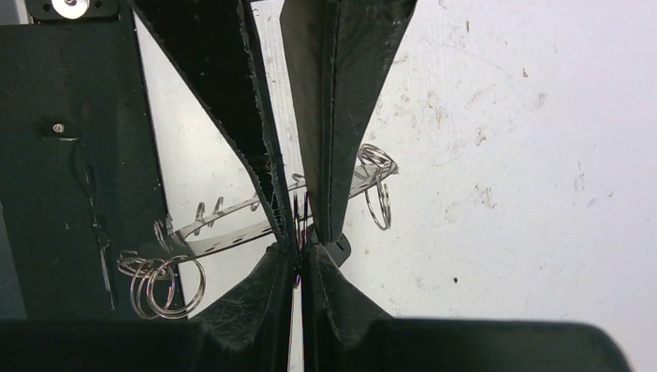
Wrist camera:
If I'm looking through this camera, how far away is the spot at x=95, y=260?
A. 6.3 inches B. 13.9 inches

B

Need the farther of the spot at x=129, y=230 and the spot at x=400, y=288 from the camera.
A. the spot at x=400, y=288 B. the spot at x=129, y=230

A

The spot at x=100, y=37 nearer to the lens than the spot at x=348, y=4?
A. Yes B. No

B

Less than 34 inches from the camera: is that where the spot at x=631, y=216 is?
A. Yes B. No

A

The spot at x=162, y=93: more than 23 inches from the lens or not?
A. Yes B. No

B

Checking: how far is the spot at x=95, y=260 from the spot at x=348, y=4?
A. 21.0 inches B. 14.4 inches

B

